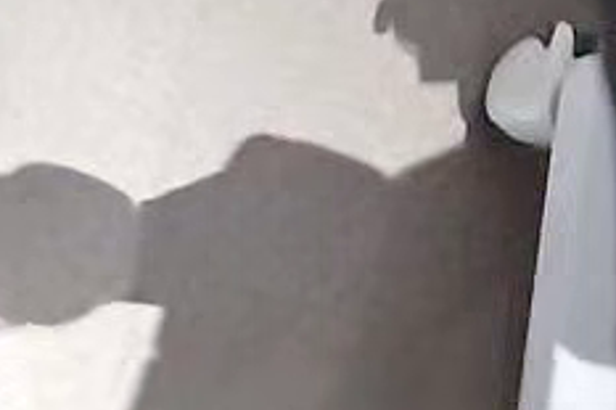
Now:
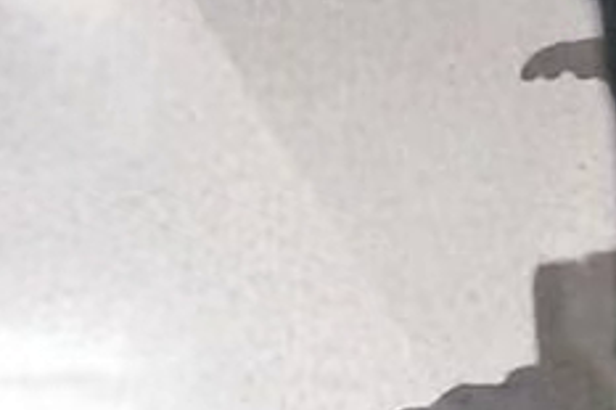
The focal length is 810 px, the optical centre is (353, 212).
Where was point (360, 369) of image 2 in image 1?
out of view
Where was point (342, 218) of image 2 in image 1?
out of view
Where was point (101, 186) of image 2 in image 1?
out of view
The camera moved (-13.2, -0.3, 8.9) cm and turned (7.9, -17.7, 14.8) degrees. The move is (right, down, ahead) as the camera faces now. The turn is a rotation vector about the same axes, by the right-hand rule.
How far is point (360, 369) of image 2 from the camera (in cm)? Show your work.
In image 1: out of view, so can't triangulate
Depth by eye ~ 50.6 cm
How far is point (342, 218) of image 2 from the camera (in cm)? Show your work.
In image 1: out of view, so can't triangulate
Depth by eye ~ 53.7 cm
